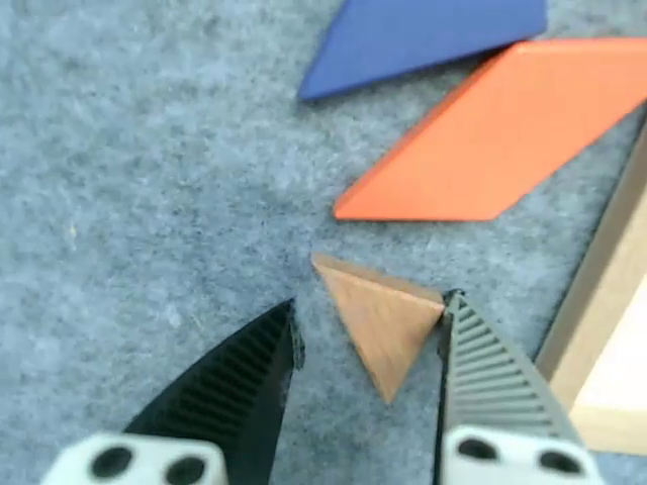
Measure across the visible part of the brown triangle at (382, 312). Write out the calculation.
Physical span ≈ 2.3 cm
Endpoints: (347, 330), (429, 289)
Span in pixels = sqrt((429 - 347)^2 + (330 - 289)^2) = 92 px
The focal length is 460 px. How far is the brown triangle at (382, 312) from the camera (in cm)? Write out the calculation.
Depth = focal length * physical span / span in pixels = 460 * 2.3 / 92 = 11.5 cm
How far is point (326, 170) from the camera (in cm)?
10.0
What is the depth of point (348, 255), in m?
0.110
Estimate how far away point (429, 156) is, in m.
0.090
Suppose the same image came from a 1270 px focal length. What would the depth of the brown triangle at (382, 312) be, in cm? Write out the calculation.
Depth = focal length * physical span / span in pixels = 1270 * 2.3 / 92 = 31.8 cm
